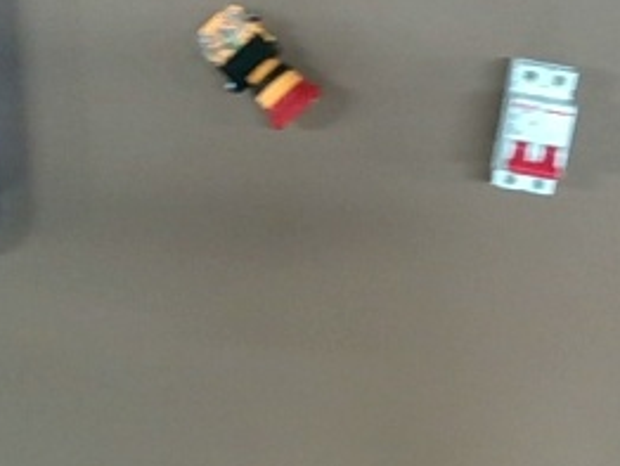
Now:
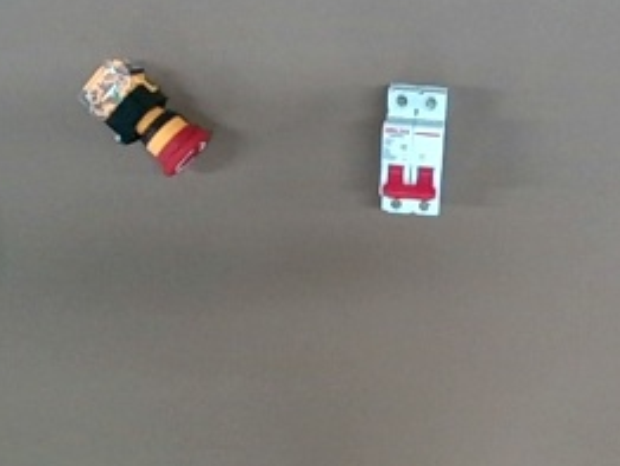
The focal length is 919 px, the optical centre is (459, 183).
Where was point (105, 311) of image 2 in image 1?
[189, 260]
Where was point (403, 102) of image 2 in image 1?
[530, 78]
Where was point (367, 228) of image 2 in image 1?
[472, 201]
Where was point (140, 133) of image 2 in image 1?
[251, 83]
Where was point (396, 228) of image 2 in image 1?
[502, 203]
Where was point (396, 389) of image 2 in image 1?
[476, 364]
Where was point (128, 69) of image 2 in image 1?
[246, 16]
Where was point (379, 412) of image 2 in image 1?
[456, 386]
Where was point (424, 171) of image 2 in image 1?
[550, 150]
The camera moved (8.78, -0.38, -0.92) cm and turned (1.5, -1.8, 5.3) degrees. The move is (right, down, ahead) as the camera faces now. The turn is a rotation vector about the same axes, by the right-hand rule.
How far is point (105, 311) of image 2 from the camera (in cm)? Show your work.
Match in image 1: (189, 260)
Lens distortion: small
Without the rotation = (189, 260) rotated by (-1.5, 1.8, -5.3) degrees = (229, 307)
Parallax in x = 229 − 105 = 124 px
Pixels from centre = 229 − 459 = -230 px
Depth = (focal length × move right − pixels from centre × move ahead) / parallax = (919 × 8.78 − (-230) × (-0.92)) / 124 = (8068.82 − 211.6) / 124 = 7857.22 / 124 = 63.4 cm
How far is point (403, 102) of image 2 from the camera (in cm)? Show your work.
Match in image 1: (530, 78)
Lens distortion: small
Without the rotation = (530, 78) rotated by (-1.5, 1.8, -5.3) degrees = (550, 95)
Parallax in x = 550 − 403 = 147 px
Pixels from centre = 550 − 459 = 91 px
Depth = (focal length × move right − pixels from centre × move ahead) / parallax = (919 × 8.78 − 91 × (-0.92)) / 147 = (8068.82 − (-83.72)) / 147 = 8152.54 / 147 = 55.5 cm
